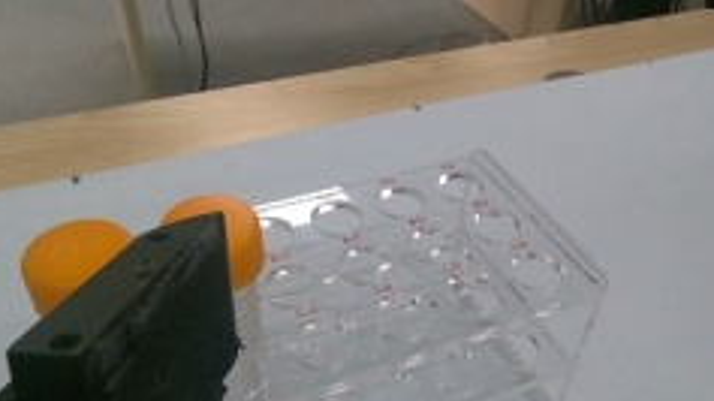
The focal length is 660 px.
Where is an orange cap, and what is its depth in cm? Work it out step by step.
Position in the image: (73, 248)
Edge pixels: (28, 286), (107, 221)
Size in pixels = √((107 - 28)² + (286 - 221)²) = 102 px
Real size ≈ 1.9 cm
Depth = focal length × real size / size in pixels = 660 × 1.9 / 102 = 12.3 cm
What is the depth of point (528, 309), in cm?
19.7
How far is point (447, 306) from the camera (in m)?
0.20
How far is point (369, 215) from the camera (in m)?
0.22
